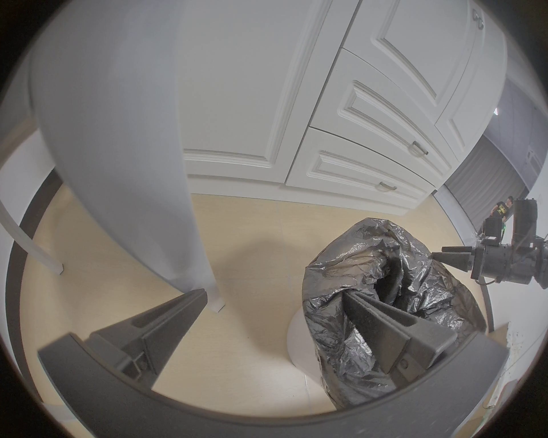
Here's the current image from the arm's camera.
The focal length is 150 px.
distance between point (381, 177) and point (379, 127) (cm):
21
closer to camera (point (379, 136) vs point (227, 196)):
point (379, 136)
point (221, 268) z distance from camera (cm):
33
